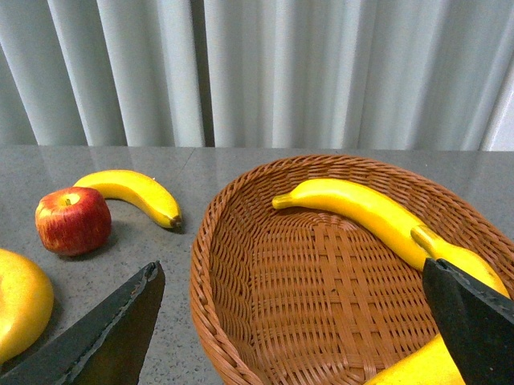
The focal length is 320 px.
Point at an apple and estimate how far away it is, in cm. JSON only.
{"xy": [72, 214], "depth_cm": 31.7}
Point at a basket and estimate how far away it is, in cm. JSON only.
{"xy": [302, 300], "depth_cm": 28.0}
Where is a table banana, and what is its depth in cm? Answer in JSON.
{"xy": [404, 233], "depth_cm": 30.7}
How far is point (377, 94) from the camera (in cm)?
60.7
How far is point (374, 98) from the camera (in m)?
0.612
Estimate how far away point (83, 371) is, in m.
0.061
